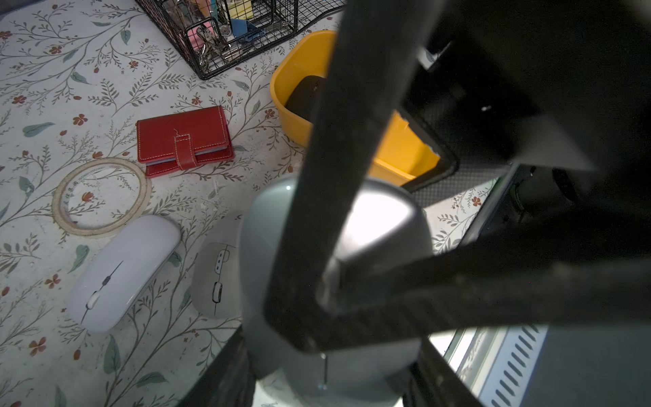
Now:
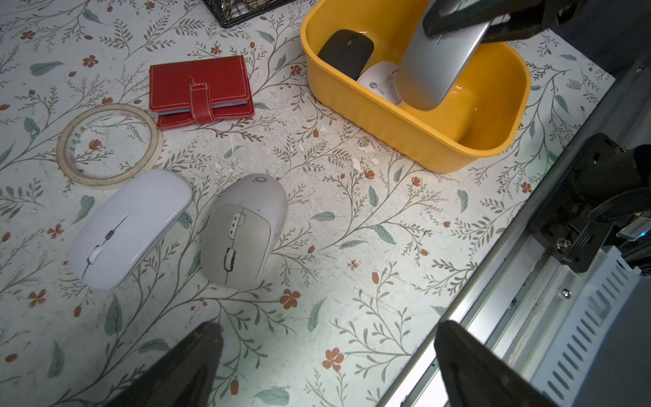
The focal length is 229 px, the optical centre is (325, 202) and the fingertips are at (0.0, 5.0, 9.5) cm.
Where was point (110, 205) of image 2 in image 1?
[105, 252]
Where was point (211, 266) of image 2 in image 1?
[201, 300]
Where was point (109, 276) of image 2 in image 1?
[107, 318]
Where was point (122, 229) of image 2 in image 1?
[118, 274]
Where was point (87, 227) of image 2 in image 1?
[84, 275]
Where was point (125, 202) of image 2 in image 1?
[119, 248]
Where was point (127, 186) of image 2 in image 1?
[120, 233]
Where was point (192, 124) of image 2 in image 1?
[177, 171]
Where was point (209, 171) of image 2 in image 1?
[195, 212]
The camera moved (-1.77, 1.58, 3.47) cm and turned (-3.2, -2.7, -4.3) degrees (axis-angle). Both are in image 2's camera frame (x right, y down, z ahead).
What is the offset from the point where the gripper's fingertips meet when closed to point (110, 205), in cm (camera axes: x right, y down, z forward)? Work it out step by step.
Same point in image 1: (105, 252)
Lens distortion: small, but non-square pixels can throw off triangulation
Depth by eye ~ 20.3 cm
Right of the camera = (x - centre x) * depth / focal length = (110 - 325) * 20.3 / 229 = -19.1 cm
Down from the camera = (y - centre y) * depth / focal length = (205 - 202) * 20.3 / 229 = 0.3 cm
From the fingertips = (right, down, depth) - fingertips = (-19.1, 0.3, 20.3) - (0.0, 5.0, 9.5) = (-19.1, -4.7, 10.8) cm
Is that point where the fingertips would close? no
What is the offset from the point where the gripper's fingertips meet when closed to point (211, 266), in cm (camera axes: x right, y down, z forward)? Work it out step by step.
Same point in image 1: (201, 300)
Lens distortion: small
Corrected for the turn = (201, 300) rotated by (3.2, 2.7, 4.3) degrees = (211, 274)
Shift in y = 274 - 266 = 8 px, too small to triangulate
Depth by eye ~ 19.9 cm
Right of the camera ~ -9.9 cm
Down from the camera ~ 5.2 cm
From the fingertips = (right, down, depth) - fingertips = (-9.9, 5.2, 19.9) - (0.0, 5.0, 9.5) = (-9.9, 0.2, 10.4) cm
Is that point where the fingertips would close? no
